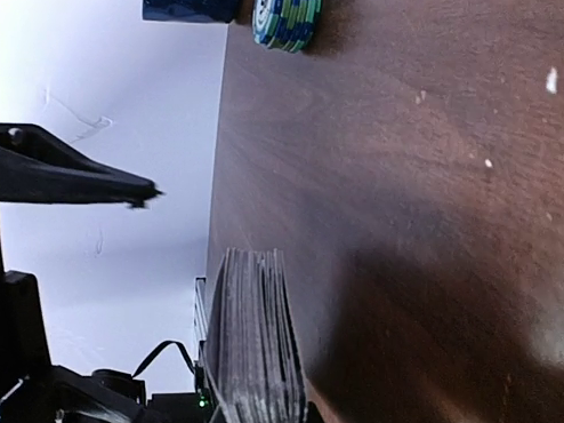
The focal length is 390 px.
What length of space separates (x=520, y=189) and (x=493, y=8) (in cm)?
3.8

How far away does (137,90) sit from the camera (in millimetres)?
419

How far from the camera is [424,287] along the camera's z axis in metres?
0.090

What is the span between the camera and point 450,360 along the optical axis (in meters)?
0.078

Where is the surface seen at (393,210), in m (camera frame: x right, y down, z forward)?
(0.031, 0.000, 0.104)

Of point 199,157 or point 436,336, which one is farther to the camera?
point 199,157

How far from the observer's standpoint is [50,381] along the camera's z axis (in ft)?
0.485

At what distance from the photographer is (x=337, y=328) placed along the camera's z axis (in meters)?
0.133

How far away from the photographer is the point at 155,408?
1.073 feet

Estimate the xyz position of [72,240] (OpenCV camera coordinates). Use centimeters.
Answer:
(-28.1, 3.9, 46.8)

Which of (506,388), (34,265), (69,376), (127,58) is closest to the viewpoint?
(506,388)

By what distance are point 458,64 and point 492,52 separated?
0.42 inches

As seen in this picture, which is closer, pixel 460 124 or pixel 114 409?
pixel 460 124

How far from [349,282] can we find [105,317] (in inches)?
20.10

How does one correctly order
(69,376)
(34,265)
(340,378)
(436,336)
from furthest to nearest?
(34,265) → (69,376) → (340,378) → (436,336)

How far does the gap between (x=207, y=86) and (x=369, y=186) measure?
36.9cm

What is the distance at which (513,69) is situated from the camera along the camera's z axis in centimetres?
6.3

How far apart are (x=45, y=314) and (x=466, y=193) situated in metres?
0.604

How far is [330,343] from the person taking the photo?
0.450 ft

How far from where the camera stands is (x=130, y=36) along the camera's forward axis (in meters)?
0.392

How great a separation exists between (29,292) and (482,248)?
6.94 inches

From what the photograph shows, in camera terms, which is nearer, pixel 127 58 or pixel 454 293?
pixel 454 293

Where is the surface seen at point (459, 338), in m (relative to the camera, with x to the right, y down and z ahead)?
(0.039, 0.028, 0.076)
